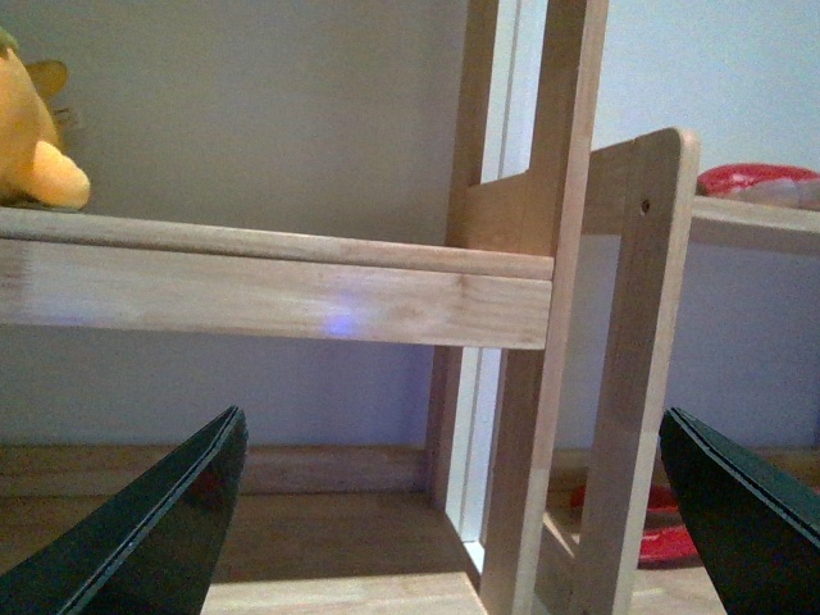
> What's the forward offset of the orange-yellow plush toy from the fingertips along the tool axis?
~31.7 cm.
> Which side would I find the orange-yellow plush toy on relative to my fingers, left or right?
Left.
